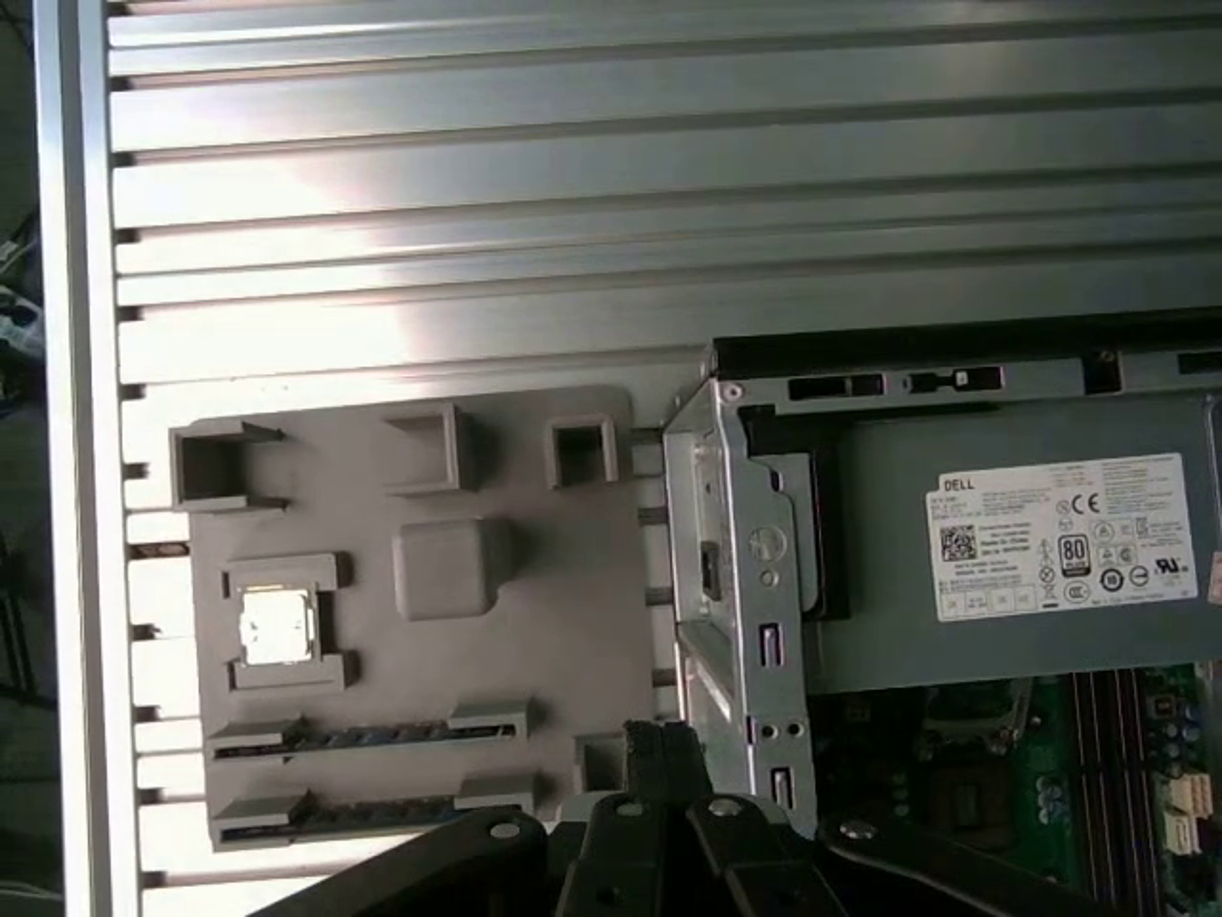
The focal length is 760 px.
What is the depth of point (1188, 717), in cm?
34.9
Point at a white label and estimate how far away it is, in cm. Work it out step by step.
Position in the image: (1028, 539)
Endpoints: (1054, 465), (1067, 608)
Size in the image = √((1067 - 1054)² + (608 - 465)²) = 144 px
Actual size ≈ 4.2 cm
Distance from the camera = focal length · actual size / size in the image = 760 · 4.2 / 144 = 22.2 cm
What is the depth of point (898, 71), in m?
0.389
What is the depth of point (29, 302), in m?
1.183
